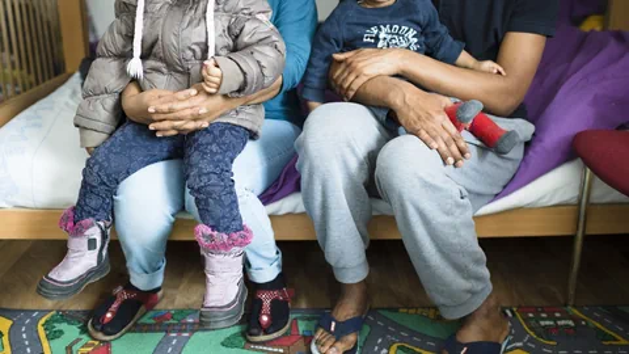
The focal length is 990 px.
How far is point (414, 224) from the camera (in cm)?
197.3
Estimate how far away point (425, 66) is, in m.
2.132
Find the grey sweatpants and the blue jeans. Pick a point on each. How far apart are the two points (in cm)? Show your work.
Grey sweatpants: at (409, 193), depth ≈ 195.6 cm
Blue jeans: at (173, 197), depth ≈ 213.5 cm
Difference across the image ≈ 49.2 cm
Depth difference = 213.5 - 195.6 = 17.9 cm
Total distance = sqrt(difference across the image^2 + depth difference^2) = sqrt(49.2^2 + 17.9^2) = 52.4 cm
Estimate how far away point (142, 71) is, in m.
2.115
